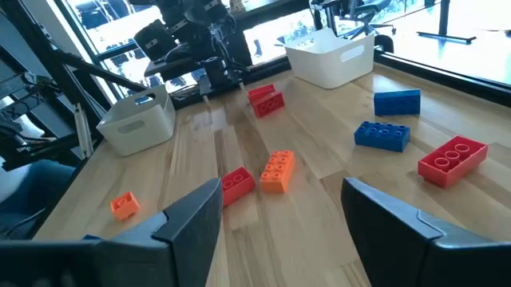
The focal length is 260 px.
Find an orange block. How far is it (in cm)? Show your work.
Pixel: (275, 175)
Endpoints: (265, 167), (290, 175)
Size in the image = sqrt((290 - 265)^2 + (175 - 167)^2) = 26 px
Actual size ≈ 3.7 cm
Distance = focal length * actual size / size in the image = 260 * 3.7 / 26 = 37.0 cm
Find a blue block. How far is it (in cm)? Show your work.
Pixel: (380, 135)
Endpoints: (380, 147), (383, 123)
Size in the image = sqrt((383 - 380)^2 + (147 - 123)^2) = 24 px
Actual size ≈ 3.4 cm
Distance = focal length * actual size / size in the image = 260 * 3.4 / 24 = 36.8 cm
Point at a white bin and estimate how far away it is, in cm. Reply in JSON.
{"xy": [330, 60], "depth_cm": 51.1}
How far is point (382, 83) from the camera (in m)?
0.504
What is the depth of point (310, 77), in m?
0.600
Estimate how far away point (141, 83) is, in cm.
75.0
